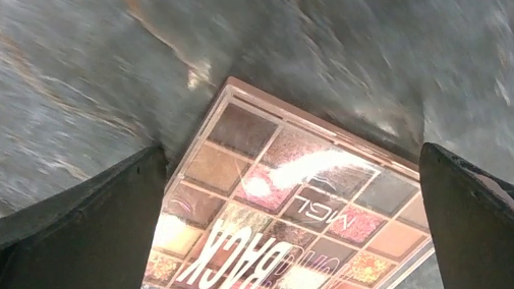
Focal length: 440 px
the square pink-brown eyeshadow palette seen at (293, 232) depth = 7 inches
